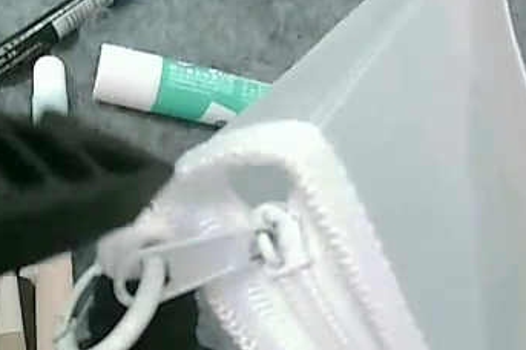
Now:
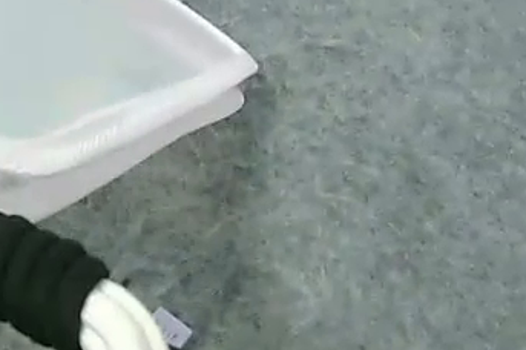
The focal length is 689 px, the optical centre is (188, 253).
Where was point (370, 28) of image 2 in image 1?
out of view
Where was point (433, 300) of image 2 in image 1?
out of view
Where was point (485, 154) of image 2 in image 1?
out of view
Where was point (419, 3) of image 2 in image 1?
out of view
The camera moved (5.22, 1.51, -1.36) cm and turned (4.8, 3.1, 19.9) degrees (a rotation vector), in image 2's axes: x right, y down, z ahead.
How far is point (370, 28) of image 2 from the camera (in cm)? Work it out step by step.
Same point in image 1: out of view, so can't triangulate
Depth: about 34.0 cm
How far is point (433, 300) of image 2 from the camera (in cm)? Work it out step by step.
Same point in image 1: out of view, so can't triangulate
Depth: about 28.2 cm
